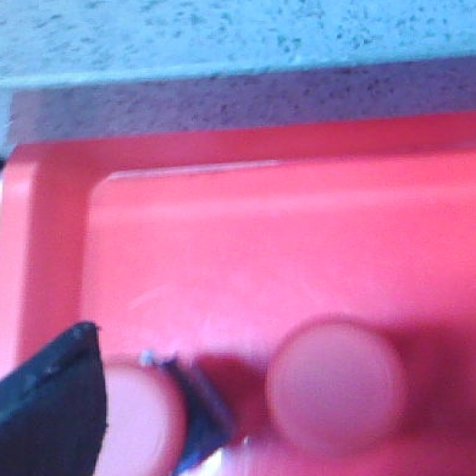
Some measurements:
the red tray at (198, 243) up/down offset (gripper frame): down by 3.7 cm
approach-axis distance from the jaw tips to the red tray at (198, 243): 13.5 cm
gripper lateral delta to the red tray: left by 4.5 cm
